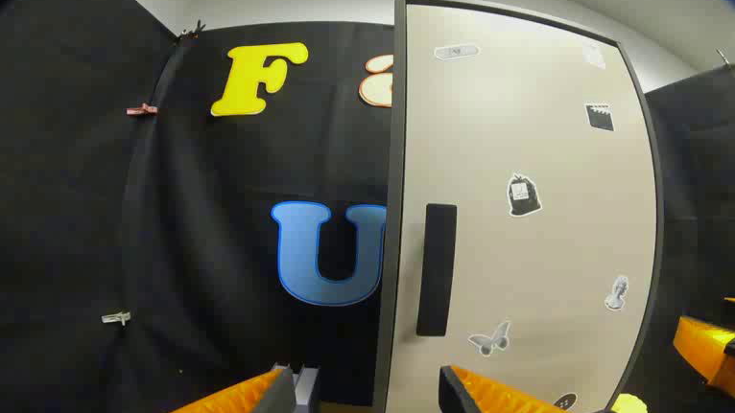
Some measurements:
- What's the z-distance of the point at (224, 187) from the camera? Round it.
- around 0.80 m
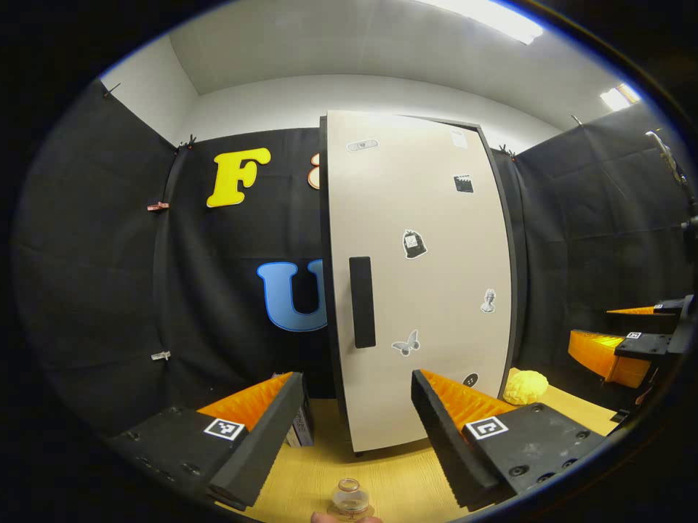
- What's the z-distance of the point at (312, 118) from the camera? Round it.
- around 0.94 m
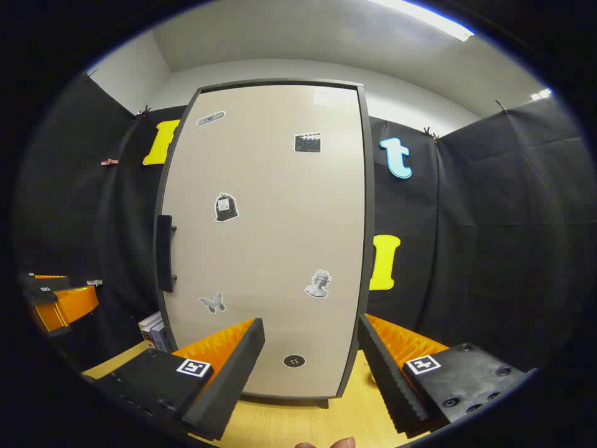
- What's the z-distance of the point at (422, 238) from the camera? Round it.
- around 0.67 m
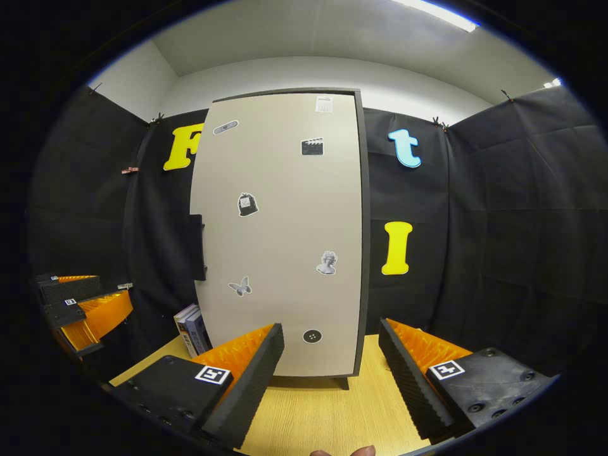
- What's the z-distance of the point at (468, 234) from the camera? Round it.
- around 0.60 m
